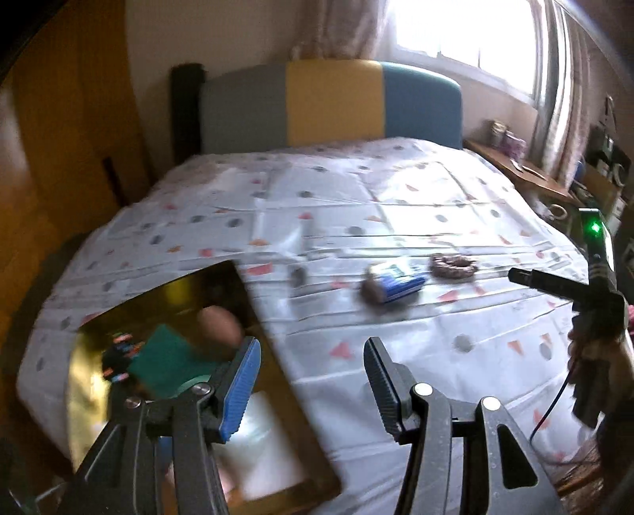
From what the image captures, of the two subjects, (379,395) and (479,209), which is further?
(479,209)

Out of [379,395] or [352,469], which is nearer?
[379,395]

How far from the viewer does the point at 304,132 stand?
833mm

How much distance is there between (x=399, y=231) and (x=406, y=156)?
399mm

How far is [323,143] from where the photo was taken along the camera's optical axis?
2.800 feet

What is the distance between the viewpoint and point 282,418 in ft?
0.638

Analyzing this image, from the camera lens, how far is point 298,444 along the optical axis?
17.7cm

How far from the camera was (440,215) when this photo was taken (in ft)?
1.490

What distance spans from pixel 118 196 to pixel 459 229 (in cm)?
139.0

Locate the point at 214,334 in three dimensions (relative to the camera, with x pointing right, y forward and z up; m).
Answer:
(-0.096, 0.223, -0.057)

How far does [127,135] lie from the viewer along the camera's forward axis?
86.0 centimetres

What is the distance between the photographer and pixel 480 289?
1.038 feet

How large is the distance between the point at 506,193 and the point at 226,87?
1077 millimetres

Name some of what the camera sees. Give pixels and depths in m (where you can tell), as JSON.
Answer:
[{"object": "blue tissue pack", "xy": [396, 282], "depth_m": 0.295}, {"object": "green sponge", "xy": [169, 363], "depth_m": 0.214}, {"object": "wooden wardrobe", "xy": [59, 138]}, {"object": "wooden side table", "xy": [497, 157], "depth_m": 0.815}, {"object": "gold box", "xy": [190, 300], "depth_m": 0.300}, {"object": "pink-brown scrunchie", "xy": [454, 264], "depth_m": 0.338}]

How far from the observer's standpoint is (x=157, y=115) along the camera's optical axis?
94.4cm

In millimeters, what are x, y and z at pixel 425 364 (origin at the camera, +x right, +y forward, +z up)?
(129, 242, -99)

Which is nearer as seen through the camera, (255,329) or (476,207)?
(255,329)

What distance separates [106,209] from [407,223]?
1.231m
